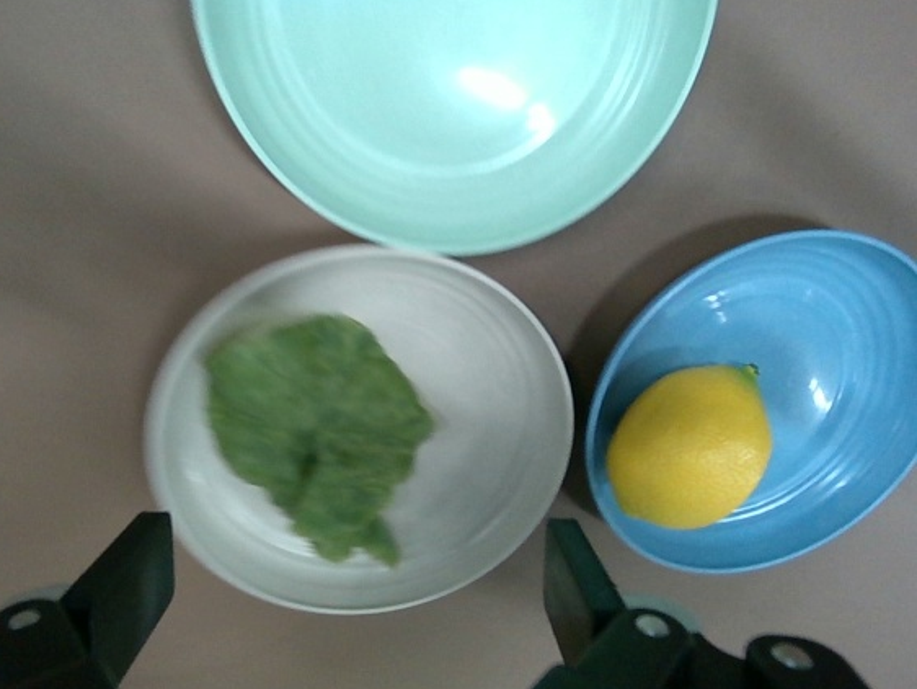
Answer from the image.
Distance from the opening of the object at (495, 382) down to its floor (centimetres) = 3
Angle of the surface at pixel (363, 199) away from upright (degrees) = 64
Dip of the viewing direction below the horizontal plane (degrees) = 63
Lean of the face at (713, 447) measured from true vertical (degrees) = 64
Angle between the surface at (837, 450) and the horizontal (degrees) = 20
